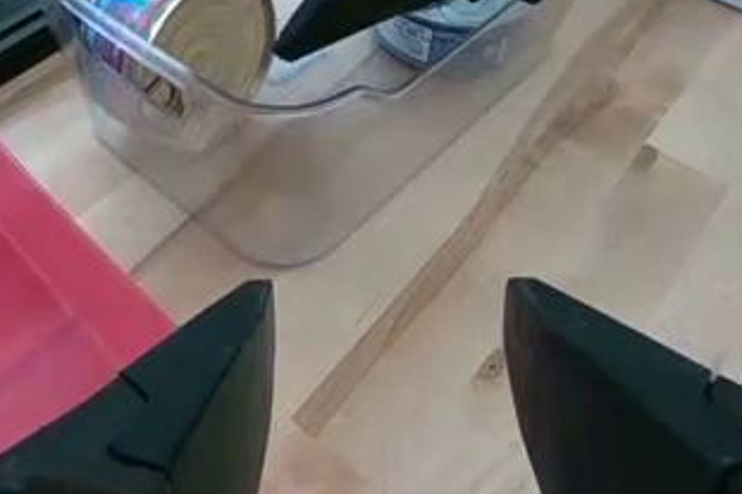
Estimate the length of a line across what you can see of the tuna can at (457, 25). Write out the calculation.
True size ≈ 6.0 cm
Opposite edges: (388, 49), (499, 12)
Apparent size = √((499 − 388)² + (49 − 12)²) = 117 px
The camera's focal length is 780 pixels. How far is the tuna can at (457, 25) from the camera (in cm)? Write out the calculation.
Distance from the camera = focal length × true size ÷ apparent size = 780 × 6.0 ÷ 117 = 40.0 cm
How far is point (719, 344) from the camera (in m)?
0.313
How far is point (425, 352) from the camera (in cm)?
30.7
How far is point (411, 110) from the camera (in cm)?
39.5
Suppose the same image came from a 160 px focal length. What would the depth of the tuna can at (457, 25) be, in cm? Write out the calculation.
Distance from the camera = focal length × true size ÷ apparent size = 160 × 6.0 ÷ 117 = 8.2 cm
